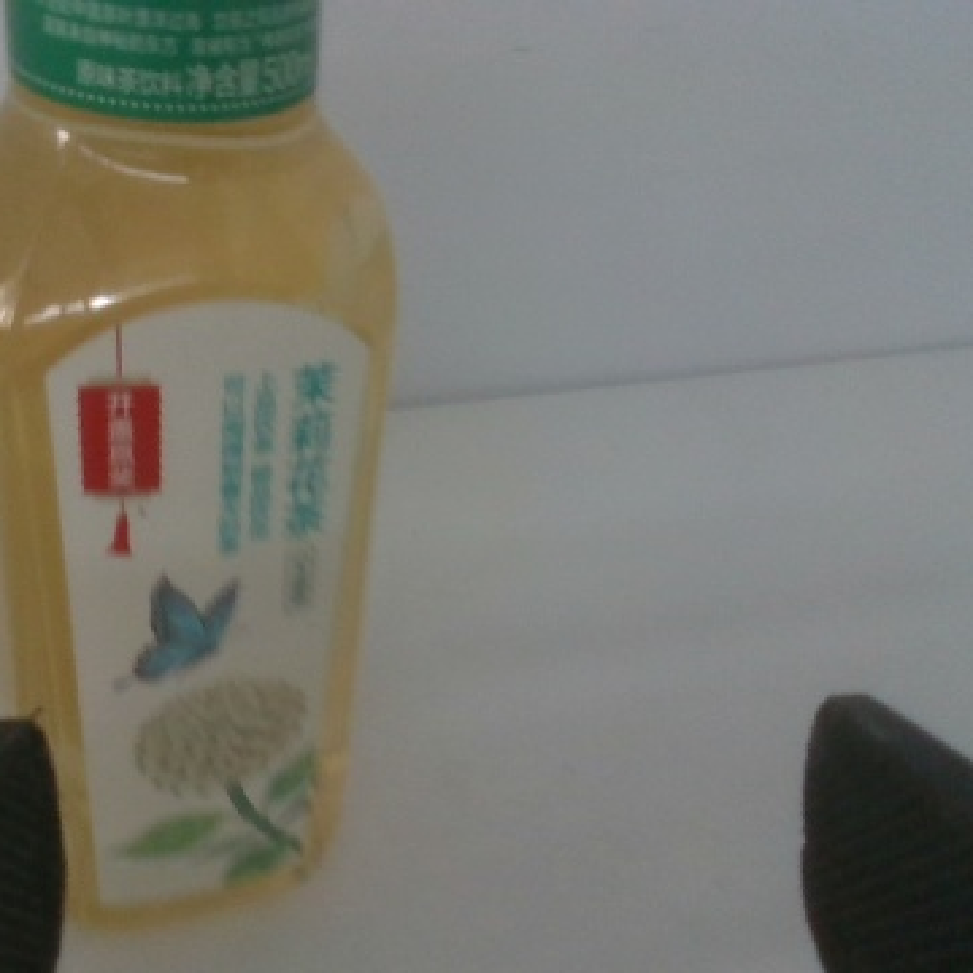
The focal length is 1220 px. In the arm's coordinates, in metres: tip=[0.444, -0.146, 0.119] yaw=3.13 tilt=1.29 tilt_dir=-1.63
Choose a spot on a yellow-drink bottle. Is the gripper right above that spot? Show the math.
Yellow-drink bottle: pixel (185, 463)
Going straight down, the gripper lands: below the image
Error right in the image ≈ -0.032 m
Error up in the image ≈ 0.071 m
Image right, in the arm's axes = (cos(yaw), sin(yaw)) = (cos(3.13), sin(3.13)) = (-1.000, 0.012)
Image up, in the arm's axes = (-sin(yaw), cos(yaw)) = (-0.012, -1.000)
Move = error right × image right + error up × image up = -0.032 × (-1.000, 0.012) + 0.071 × (-0.012, -1.000) = (0.031, -0.071) m
Target = tip + move = (0.444, -0.146) + (0.031, -0.071) = (0.475, -0.217) m
Distance to move = √(0.031² + (-0.071)²) = 0.077 m
Lined up (within 0.02 m)? 0.077 ≥ 0.02, so no
